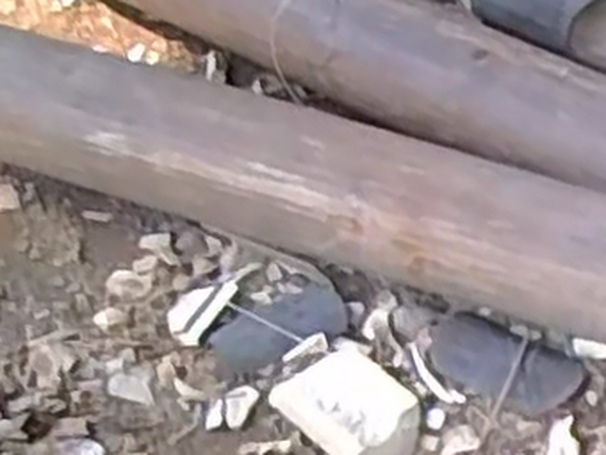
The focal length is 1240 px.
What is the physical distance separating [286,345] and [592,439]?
131 mm

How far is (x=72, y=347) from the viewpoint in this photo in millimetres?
523

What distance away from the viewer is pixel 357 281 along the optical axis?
55.5cm

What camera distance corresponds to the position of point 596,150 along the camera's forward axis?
1.793ft

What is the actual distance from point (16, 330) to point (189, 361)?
0.079 metres

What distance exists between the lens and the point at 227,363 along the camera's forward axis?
0.517 m

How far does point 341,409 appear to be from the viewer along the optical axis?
495 millimetres

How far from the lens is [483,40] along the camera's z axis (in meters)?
0.583

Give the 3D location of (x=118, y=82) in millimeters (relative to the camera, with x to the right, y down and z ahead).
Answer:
(-81, -63, 550)

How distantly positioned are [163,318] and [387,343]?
0.097 meters

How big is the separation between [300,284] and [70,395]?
0.372 feet

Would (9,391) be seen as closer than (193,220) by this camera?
Yes

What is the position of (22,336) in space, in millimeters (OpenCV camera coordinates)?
(-120, 47, 531)

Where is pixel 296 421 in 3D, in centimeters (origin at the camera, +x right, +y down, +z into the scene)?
(-0.3, 7.8, 49.5)

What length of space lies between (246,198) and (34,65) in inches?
4.51

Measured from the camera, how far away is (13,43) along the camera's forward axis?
0.568 metres

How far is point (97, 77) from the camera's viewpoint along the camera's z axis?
55.2 cm

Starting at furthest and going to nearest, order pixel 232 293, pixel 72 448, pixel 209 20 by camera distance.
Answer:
1. pixel 209 20
2. pixel 232 293
3. pixel 72 448

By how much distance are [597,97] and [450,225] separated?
10.6 centimetres

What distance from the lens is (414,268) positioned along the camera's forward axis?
52.0 cm

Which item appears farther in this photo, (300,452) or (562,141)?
(562,141)

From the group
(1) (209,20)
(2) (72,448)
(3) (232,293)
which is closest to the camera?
(2) (72,448)
